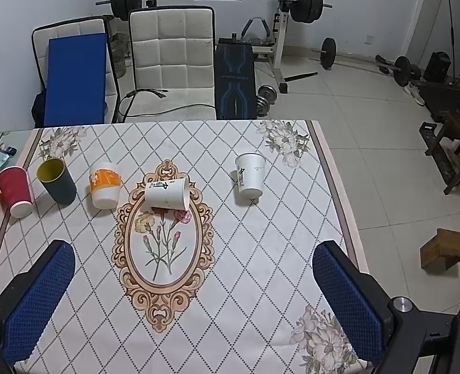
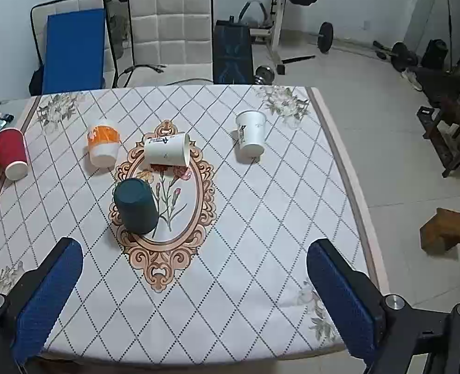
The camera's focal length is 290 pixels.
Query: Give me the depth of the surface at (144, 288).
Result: about 0.472 m
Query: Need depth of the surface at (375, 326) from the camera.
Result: about 0.073 m
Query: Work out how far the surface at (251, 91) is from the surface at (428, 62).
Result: about 2.911 m
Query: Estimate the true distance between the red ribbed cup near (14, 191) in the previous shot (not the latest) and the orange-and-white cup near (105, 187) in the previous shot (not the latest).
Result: about 0.241 m
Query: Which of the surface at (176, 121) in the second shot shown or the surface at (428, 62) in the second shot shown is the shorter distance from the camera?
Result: the surface at (176, 121) in the second shot shown
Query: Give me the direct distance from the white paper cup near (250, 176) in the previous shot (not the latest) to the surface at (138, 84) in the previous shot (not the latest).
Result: about 0.969 m
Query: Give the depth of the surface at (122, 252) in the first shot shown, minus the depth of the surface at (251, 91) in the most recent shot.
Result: -0.221 m
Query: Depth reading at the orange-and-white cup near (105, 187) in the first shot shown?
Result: about 0.581 m
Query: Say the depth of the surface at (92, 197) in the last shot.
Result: about 0.558 m
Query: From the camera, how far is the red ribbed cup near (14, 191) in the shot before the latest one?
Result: about 0.543 m
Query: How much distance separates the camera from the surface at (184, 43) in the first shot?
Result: about 1.203 m
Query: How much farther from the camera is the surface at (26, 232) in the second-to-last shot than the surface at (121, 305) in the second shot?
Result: 0.108 m
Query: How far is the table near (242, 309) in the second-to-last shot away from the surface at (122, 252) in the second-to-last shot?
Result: about 0.276 m
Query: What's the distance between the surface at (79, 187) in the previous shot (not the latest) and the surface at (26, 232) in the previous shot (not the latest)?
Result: about 0.181 m
